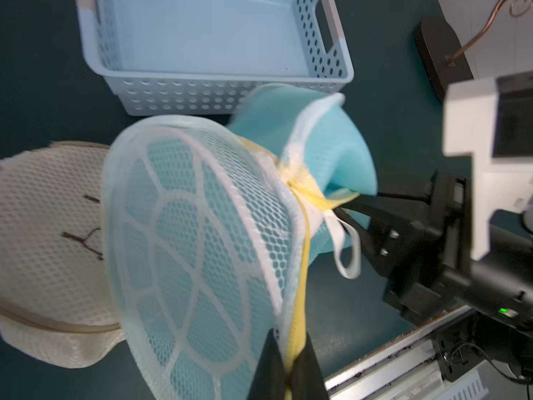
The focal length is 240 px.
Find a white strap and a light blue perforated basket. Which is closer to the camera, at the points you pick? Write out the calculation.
White strap: at (331, 224), depth ≈ 16.2 cm
Light blue perforated basket: at (181, 57), depth ≈ 32.8 cm
Depths: 16.2 < 32.8
Closer: white strap
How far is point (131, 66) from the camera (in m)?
0.302
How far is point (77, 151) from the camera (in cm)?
21.4
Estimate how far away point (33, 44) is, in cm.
27.3
